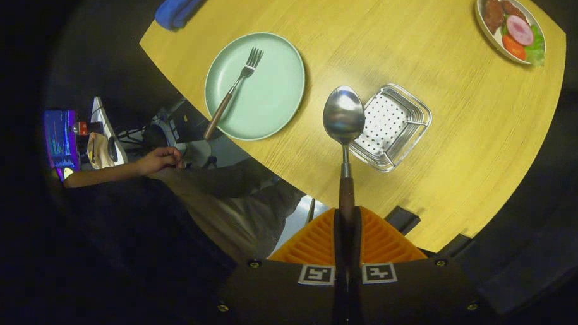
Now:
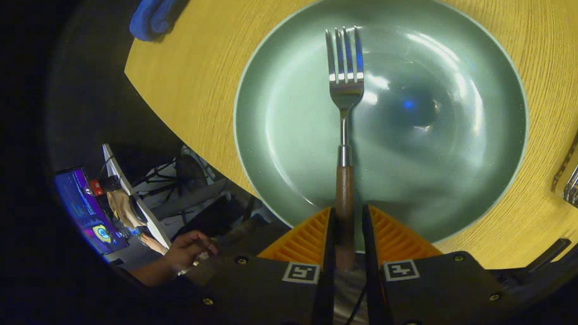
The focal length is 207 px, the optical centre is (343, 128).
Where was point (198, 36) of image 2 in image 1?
[198, 37]
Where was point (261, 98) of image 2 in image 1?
[218, 70]
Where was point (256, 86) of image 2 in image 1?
[217, 65]
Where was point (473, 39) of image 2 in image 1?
[294, 52]
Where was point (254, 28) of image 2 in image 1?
[224, 41]
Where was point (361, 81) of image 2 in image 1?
[252, 67]
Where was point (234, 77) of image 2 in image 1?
[211, 61]
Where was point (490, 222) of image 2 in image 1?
[301, 139]
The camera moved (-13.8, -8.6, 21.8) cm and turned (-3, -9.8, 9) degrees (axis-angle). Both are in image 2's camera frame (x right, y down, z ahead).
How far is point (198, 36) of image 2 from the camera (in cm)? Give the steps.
Same point in image 1: (198, 37)
Lens distortion: too large to triangulate
Depth: about 18.8 cm
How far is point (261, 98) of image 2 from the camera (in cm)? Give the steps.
Same point in image 1: (218, 70)
Lens distortion: too large to triangulate
Depth: about 14.4 cm
